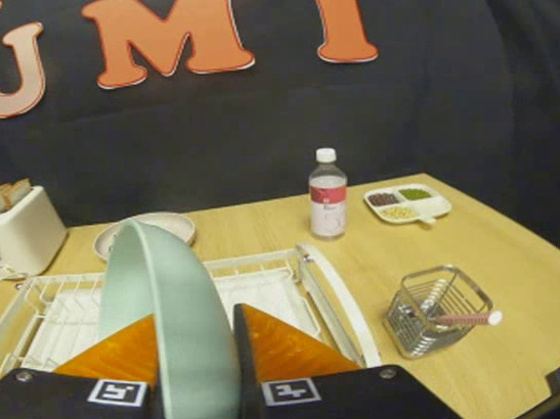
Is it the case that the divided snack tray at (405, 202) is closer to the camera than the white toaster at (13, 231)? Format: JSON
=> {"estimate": false}
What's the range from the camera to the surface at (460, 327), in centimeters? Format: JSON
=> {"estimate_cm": 28.9}
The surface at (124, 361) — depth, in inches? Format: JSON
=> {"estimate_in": 3.4}
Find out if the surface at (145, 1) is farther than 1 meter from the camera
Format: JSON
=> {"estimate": false}
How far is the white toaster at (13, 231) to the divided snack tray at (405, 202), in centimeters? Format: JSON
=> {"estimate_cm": 71.6}
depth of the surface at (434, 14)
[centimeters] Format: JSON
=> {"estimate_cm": 66.2}
